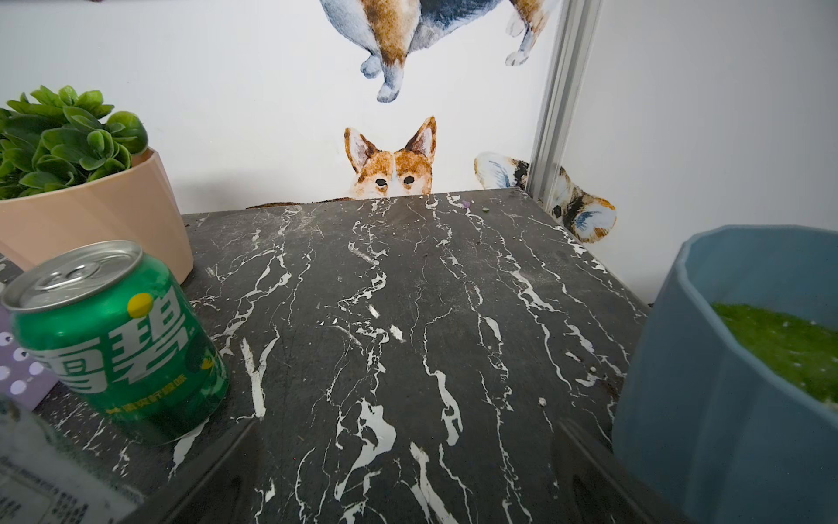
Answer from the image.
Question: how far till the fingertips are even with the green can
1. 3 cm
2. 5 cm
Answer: 2. 5 cm

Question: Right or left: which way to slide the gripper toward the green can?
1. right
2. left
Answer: 2. left

